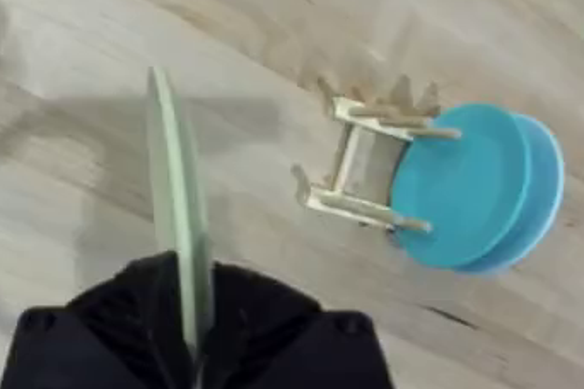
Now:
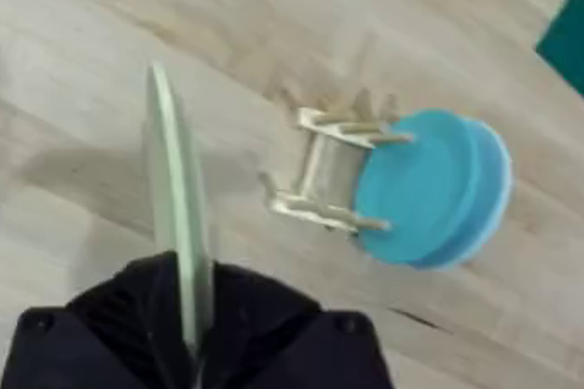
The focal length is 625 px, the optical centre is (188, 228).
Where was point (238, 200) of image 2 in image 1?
[269, 194]
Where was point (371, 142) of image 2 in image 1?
[411, 135]
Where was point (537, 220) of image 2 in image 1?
[580, 215]
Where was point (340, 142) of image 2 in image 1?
[378, 134]
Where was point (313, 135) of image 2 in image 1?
[349, 127]
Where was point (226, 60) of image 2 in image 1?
[259, 47]
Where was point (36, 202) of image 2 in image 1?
[59, 197]
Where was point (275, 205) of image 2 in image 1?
[308, 200]
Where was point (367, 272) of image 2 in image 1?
[401, 269]
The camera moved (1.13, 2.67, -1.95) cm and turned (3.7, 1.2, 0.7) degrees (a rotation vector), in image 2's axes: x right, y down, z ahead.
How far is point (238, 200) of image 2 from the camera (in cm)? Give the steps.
In image 1: (269, 194)
Lens distortion: small
Without the rotation = (269, 194) rotated by (-3.7, -1.2, -0.7) degrees = (255, 234)
Disparity in y = 234 − 200 = 34 px
Pixels from centre = 234 − 228 = 6 px
Depth = (focal length × move down − pixels from centre × move ahead) / disparity = (625 × 2.67 − 6 × (-1.95)) / 34 = (1668.75 − (-11.7)) / 34 = 1680.45 / 34 = 49.4 cm
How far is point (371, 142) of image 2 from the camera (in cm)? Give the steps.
In image 1: (411, 135)
Lens distortion: small
Without the rotation = (411, 135) rotated by (-3.7, -1.2, -0.7) degrees = (394, 174)
Disparity in y = 174 − 142 = 32 px
Pixels from centre = 174 − 228 = -54 px
Depth = (focal length × move down − pixels from centre × move ahead) / disparity = (625 × 2.67 − (-54) × (-1.95)) / 32 = (1668.75 − 105.3) / 32 = 1563.45 / 32 = 48.9 cm
